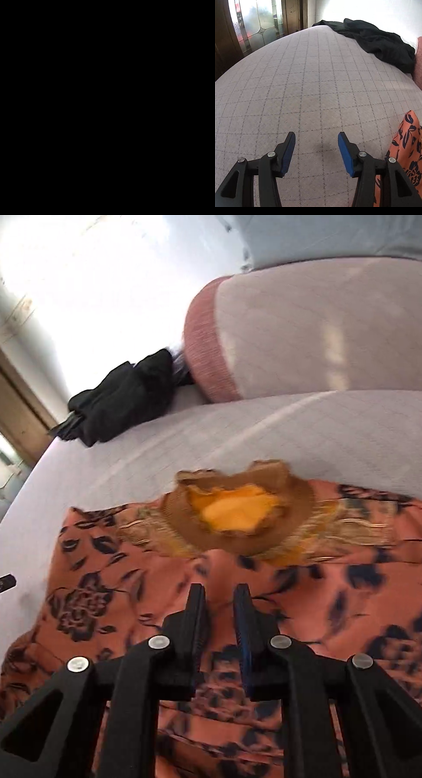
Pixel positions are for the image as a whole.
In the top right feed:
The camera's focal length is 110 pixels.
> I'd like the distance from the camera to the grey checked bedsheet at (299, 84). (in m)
0.221 metres
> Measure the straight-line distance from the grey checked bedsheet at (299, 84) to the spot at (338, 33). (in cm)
35.0 centimetres
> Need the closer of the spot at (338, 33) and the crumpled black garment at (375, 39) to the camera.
The crumpled black garment at (375, 39)
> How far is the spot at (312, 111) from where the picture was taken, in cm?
18.6 centimetres
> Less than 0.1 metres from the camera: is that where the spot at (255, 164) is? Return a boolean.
True
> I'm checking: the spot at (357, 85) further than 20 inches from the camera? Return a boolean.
False
